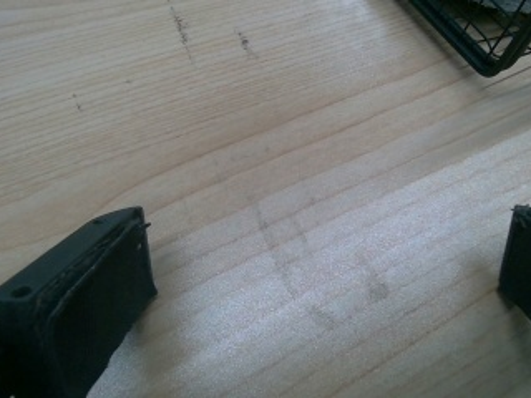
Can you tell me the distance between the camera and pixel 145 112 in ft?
0.417

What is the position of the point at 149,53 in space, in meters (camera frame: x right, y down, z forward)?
(-0.044, -0.055, 0.139)

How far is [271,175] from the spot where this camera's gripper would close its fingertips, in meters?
0.021

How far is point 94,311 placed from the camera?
0.067 m

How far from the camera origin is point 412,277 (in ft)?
0.314

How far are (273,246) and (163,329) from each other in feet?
0.117

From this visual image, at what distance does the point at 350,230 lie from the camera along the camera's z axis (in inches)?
4.06

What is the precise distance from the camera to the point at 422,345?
0.289 ft

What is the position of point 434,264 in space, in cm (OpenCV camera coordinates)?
(4.7, 1.8, 9.7)

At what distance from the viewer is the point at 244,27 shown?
0.470 ft

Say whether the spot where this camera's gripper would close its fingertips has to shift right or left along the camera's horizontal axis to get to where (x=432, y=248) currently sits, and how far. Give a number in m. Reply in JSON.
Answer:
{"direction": "right", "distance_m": 0.031}

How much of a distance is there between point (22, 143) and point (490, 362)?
0.503 feet

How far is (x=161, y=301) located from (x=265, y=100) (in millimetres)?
74

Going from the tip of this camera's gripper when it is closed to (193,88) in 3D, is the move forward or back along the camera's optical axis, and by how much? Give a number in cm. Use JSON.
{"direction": "forward", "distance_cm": 1.8}

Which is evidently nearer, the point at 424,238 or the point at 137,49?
the point at 424,238

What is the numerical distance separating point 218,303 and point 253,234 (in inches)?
0.83

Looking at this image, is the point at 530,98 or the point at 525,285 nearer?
the point at 525,285

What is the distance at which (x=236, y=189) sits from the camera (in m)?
0.111

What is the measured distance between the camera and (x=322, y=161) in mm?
114

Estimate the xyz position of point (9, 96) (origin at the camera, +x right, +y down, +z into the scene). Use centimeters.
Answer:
(-9.1, -3.6, 13.3)

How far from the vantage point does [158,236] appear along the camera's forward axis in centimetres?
10.6

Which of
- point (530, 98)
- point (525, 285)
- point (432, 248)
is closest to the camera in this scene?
point (525, 285)

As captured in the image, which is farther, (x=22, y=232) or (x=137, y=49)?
(x=137, y=49)

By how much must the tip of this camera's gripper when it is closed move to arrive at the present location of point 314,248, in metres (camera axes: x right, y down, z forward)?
(-0.003, 0.006, -0.011)

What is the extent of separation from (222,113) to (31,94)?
71mm

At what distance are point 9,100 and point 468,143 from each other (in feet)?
0.523

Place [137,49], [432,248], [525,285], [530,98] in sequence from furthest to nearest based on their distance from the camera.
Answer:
1. [137,49]
2. [530,98]
3. [432,248]
4. [525,285]
